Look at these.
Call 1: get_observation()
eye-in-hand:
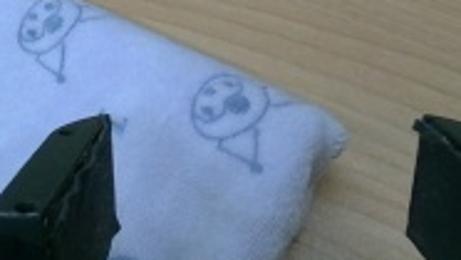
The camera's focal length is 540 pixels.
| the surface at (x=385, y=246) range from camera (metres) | 0.135 |
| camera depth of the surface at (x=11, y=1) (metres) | 0.152 |
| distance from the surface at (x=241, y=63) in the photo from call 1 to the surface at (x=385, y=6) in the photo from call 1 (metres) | 0.051 |
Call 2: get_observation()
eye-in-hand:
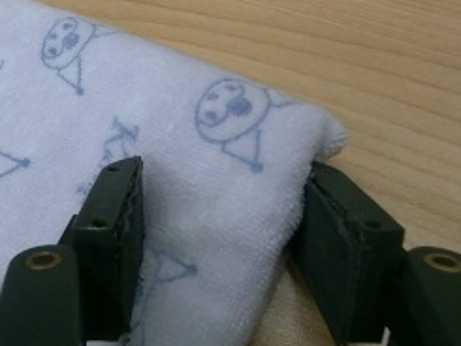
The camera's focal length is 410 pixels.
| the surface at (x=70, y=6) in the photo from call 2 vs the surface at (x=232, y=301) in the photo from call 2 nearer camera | surface at (x=232, y=301) in the photo from call 2 |
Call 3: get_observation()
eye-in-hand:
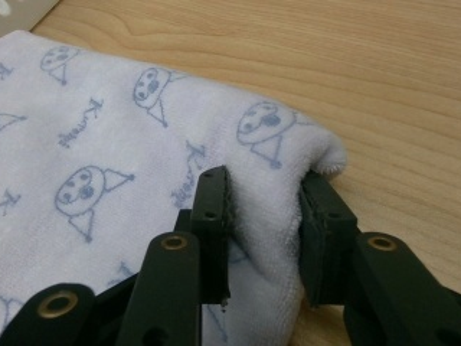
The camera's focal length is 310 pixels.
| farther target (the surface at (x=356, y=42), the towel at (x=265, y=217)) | surface at (x=356, y=42) |
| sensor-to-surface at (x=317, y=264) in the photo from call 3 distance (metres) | 0.071 |
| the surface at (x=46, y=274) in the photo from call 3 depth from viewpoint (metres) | 0.090 |
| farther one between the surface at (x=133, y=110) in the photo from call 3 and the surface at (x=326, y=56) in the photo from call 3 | surface at (x=326, y=56) in the photo from call 3 |
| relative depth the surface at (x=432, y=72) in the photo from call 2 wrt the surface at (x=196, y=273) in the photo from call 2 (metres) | 0.045 |
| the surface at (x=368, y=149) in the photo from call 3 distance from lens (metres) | 0.122 |
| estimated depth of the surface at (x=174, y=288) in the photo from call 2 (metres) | 0.078 |
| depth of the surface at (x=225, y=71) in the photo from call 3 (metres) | 0.158 |
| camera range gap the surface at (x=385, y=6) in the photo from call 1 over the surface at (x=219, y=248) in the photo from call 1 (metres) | 0.065 |
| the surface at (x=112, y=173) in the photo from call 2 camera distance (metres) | 0.078 |
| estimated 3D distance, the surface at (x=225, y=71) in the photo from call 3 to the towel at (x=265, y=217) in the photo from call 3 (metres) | 0.099 |
